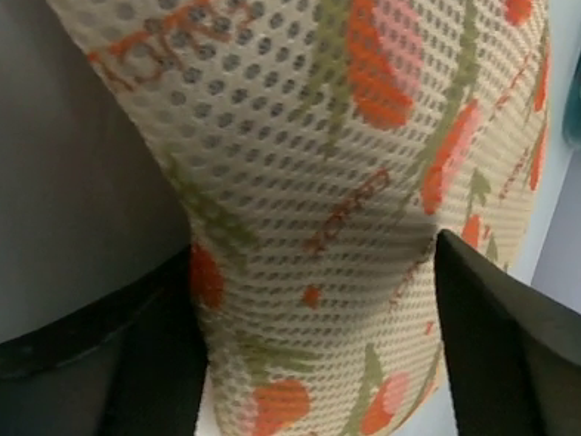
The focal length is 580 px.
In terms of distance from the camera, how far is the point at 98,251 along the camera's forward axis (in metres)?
0.122

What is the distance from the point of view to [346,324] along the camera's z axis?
132 millimetres

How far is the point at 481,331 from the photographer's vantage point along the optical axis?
9.9 cm

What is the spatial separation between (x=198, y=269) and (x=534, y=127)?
0.126m

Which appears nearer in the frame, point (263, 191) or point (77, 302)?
point (263, 191)

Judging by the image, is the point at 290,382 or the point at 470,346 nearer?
the point at 470,346

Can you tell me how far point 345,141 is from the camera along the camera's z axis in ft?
0.312

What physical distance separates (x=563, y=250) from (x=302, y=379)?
0.638 meters

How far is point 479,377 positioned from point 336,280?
0.109ft

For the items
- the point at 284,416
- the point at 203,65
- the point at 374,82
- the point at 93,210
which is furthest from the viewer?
the point at 284,416

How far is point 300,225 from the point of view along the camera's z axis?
3.98 inches

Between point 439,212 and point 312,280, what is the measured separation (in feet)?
0.141

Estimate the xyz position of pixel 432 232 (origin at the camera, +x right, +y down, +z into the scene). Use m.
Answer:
(0.035, 0.004, 0.141)

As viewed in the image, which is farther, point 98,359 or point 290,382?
point 290,382

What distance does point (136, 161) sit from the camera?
0.121 metres

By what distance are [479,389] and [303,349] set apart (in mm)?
39

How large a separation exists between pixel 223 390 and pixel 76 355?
0.183 feet

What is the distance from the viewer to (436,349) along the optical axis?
194 millimetres

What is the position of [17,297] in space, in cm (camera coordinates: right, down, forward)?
(-5.0, 1.4, 11.0)

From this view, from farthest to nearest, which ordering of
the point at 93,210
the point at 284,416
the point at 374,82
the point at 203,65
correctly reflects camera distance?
the point at 284,416
the point at 93,210
the point at 374,82
the point at 203,65

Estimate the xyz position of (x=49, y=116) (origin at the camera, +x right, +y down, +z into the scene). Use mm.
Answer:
(-42, -18, 102)

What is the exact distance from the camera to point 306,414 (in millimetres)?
144

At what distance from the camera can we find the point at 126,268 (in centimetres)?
12.9
